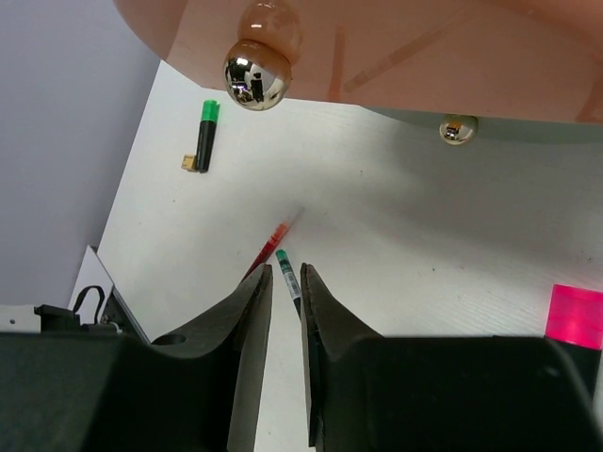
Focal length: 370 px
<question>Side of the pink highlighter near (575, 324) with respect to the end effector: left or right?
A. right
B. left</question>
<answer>A. right</answer>
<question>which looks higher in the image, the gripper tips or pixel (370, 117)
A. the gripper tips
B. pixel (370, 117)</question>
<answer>B. pixel (370, 117)</answer>
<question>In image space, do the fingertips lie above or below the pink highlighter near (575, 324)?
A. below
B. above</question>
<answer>B. above</answer>
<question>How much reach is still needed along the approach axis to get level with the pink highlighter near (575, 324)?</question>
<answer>1.1 centimeters.</answer>
